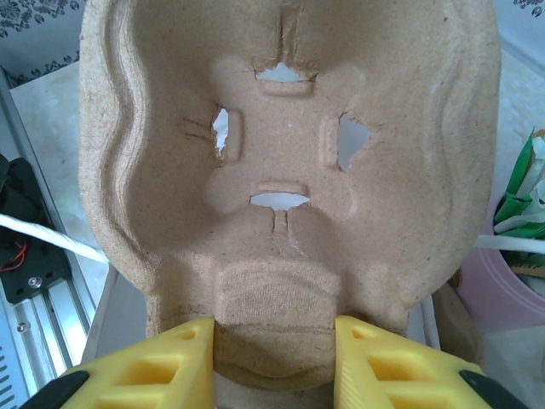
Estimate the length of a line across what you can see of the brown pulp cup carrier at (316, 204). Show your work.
True size ≈ 9.9 cm
Edges: (83, 204), (487, 204)
Apparent size = 487 - 83 = 404 px
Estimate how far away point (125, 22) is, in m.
0.08
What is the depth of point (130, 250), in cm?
8.3
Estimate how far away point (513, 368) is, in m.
0.34
